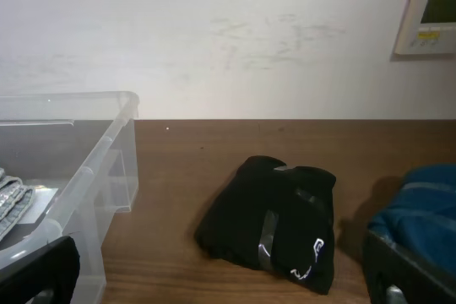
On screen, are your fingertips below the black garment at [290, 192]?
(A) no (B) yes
B
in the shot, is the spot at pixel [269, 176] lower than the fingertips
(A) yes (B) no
B
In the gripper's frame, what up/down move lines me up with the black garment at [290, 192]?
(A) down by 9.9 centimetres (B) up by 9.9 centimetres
A
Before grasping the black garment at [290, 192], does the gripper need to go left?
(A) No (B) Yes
A
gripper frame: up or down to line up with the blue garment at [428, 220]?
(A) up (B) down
B
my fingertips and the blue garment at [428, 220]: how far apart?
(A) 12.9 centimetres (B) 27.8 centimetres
B
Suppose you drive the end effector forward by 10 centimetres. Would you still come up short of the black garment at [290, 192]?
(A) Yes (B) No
A
